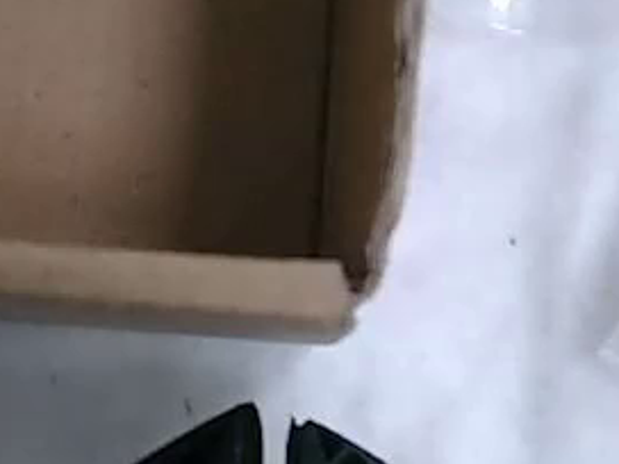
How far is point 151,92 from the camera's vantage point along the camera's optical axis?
0.545ft

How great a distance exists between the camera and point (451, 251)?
16.1 centimetres

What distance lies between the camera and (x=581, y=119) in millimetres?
163

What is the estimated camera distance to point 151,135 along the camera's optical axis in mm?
165

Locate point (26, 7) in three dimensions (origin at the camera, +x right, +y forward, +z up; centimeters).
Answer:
(-4.5, 16.8, 3.5)

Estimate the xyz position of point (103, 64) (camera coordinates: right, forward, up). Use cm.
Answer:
(-3.3, 16.7, 2.6)

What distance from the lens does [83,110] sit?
16.5 cm

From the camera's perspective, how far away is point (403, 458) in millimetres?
156

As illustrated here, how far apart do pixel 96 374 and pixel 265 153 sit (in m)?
0.044

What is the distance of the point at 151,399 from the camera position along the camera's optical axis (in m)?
0.159

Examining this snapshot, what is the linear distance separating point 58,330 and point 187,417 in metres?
0.024

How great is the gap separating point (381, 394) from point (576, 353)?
0.032 m

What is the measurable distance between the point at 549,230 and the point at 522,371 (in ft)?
0.074

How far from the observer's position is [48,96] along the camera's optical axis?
165mm

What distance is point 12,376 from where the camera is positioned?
0.522 ft

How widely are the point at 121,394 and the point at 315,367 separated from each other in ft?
0.100

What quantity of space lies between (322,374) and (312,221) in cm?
2.4

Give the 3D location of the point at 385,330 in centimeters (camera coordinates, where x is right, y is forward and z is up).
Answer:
(1.2, 16.1, -1.6)
